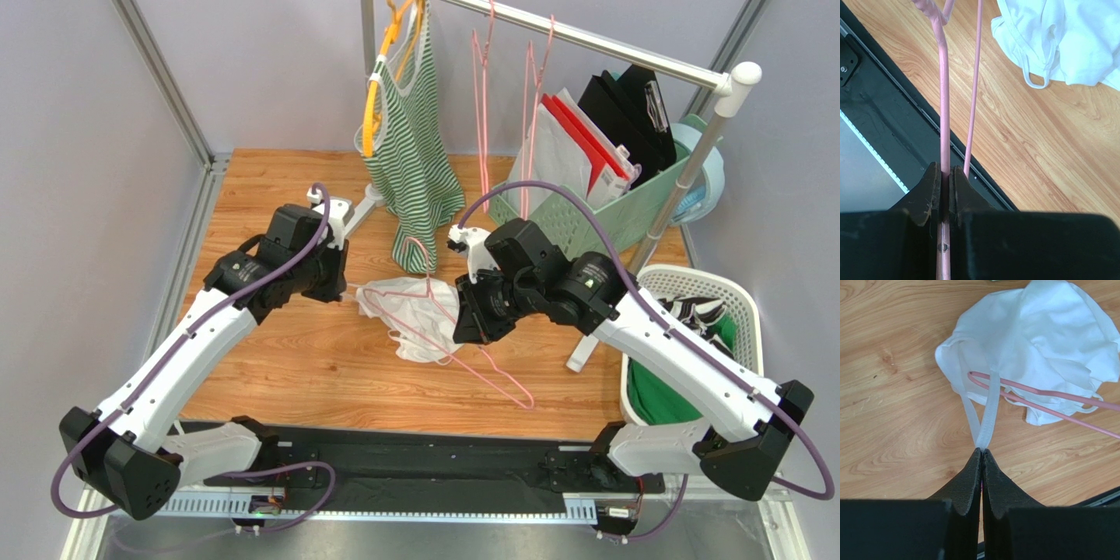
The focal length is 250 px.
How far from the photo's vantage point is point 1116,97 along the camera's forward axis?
12.77 inches

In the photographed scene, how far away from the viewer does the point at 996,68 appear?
354mm

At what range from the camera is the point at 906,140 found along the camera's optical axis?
419 millimetres

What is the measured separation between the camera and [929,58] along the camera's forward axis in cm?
37.7

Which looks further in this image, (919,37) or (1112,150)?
(919,37)

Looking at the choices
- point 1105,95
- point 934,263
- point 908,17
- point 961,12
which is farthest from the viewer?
point 908,17

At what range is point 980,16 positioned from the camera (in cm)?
34.1

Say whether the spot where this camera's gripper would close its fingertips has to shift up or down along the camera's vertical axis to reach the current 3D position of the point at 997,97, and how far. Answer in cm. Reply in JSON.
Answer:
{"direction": "up", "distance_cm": 7.7}

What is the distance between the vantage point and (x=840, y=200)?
0.501 metres

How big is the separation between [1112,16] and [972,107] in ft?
0.632

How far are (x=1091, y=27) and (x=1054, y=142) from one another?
0.146 meters

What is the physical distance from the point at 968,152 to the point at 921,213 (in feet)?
1.029

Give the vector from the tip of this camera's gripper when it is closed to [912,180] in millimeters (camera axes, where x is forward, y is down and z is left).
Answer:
(287, 56, 100)

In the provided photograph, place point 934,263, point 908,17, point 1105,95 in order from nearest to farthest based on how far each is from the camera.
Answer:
point 934,263 < point 1105,95 < point 908,17

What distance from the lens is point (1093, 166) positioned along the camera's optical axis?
35.0 cm

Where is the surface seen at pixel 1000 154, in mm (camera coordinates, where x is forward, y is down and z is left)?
(381, 21, -30)

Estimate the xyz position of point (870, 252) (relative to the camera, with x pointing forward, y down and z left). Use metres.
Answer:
(0.030, 0.014, 0.014)

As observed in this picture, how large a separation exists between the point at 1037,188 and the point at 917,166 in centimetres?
19.7

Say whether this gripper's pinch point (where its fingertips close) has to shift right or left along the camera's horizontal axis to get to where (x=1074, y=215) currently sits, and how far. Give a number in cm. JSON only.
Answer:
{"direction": "right", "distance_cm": 3.3}

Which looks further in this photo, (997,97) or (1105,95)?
(997,97)

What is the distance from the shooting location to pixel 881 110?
16.55 inches

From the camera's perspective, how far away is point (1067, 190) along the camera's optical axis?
0.366 meters

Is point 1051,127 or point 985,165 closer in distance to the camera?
point 1051,127

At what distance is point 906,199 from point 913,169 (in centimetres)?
35.4

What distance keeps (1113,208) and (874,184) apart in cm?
39.3

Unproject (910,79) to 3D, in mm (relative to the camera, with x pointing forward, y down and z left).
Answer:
(395, -99, 113)

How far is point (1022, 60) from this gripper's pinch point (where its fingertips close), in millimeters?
230
